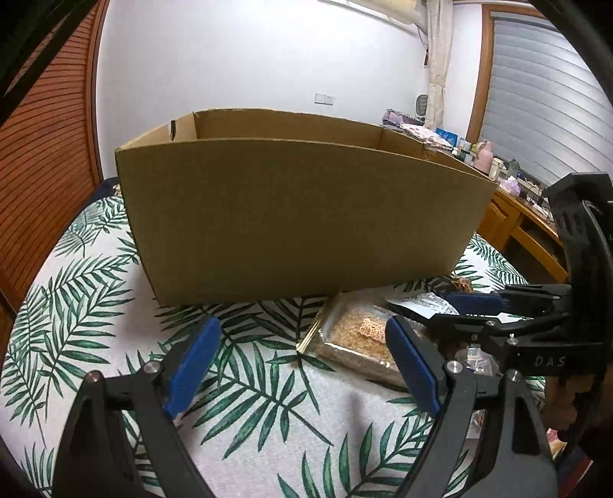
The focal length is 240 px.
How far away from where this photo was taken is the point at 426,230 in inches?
7.01

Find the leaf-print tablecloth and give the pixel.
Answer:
(77, 307)

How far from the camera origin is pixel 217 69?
1.290 meters

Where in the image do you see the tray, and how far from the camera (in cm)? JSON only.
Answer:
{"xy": [362, 337], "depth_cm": 14.5}

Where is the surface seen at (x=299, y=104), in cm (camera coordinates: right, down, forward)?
(-3.9, -125.0, 168.3)

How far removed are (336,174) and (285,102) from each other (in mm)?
1941

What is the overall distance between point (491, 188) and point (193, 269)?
268 millimetres

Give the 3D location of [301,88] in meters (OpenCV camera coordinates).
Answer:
(-0.026, -1.367, 1.588)

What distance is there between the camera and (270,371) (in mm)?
137

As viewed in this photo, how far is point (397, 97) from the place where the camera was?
1810mm

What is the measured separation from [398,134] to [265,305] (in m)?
0.311

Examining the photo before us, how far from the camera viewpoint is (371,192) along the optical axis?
0.456 ft

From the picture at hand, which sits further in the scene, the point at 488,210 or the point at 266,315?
the point at 488,210

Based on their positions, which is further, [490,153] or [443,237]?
[490,153]

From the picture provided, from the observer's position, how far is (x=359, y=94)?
5.680ft

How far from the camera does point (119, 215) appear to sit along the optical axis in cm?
25.3

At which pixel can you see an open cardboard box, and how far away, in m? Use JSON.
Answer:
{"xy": [299, 218], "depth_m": 0.139}

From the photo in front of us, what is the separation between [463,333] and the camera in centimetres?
12.1

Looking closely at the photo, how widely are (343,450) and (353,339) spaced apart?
0.073 meters

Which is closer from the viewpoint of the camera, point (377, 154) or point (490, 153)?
point (377, 154)
